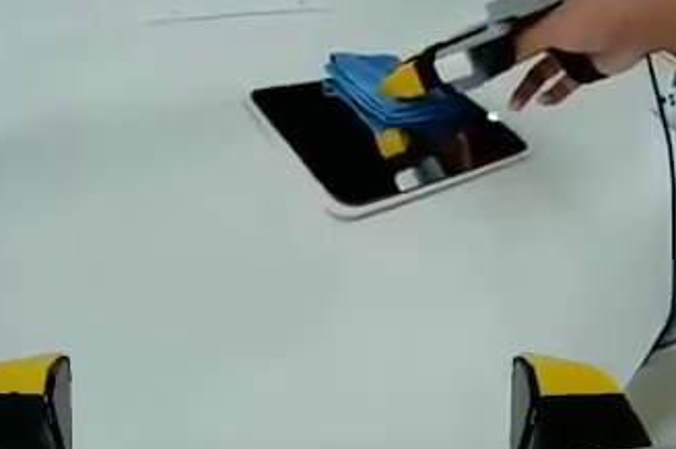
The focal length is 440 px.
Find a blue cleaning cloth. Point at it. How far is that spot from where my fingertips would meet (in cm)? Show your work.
Where the fingertips would meet: at (267, 337), depth ≈ 12.4 cm
Blue cleaning cloth: at (357, 77), depth ≈ 40.7 cm
Forward = object depth − fingertip depth = 40.7 − 12.4 = 28.3 cm
Right of the fingertips ≈ 8.0 cm
Down from the fingertips ≈ -13.9 cm
Distance = √(forward² + right² + down²) = √(28.3² + 8.0² + (-13.9)²) = 32.5 cm
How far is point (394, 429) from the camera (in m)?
0.178
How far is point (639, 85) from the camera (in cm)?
65.8
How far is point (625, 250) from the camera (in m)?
0.286
